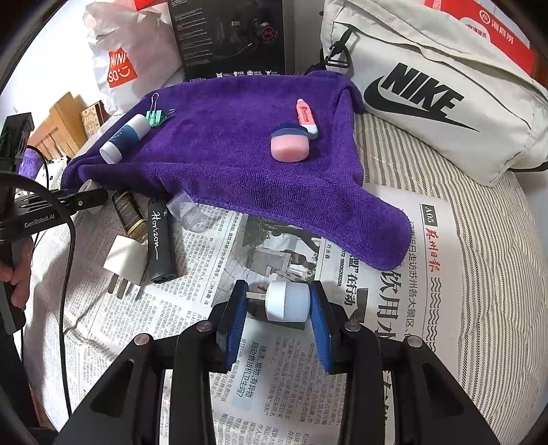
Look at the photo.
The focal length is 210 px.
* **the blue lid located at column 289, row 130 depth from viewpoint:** 174 mm.
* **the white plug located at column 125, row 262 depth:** 117 mm.
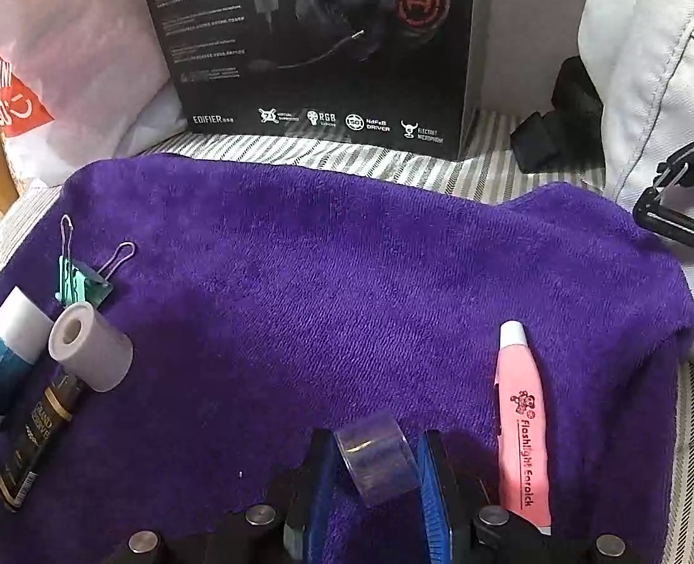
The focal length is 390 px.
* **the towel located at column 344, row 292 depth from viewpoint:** 162 mm.
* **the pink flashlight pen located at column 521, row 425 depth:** 109 mm.
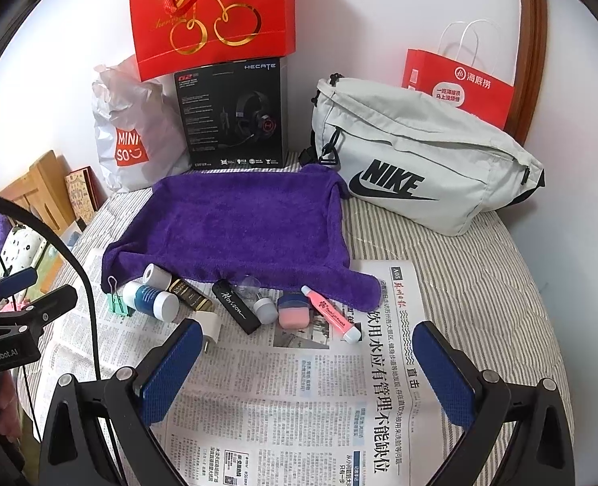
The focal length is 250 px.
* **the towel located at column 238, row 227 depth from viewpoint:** 372 mm.
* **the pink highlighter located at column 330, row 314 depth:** 260 mm.
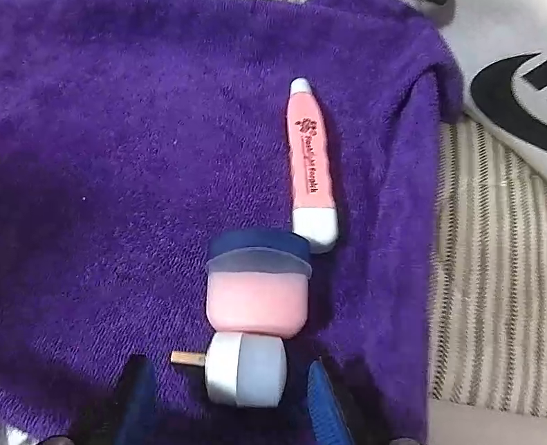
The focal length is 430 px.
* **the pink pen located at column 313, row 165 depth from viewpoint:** 168 mm.
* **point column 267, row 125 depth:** 194 mm.
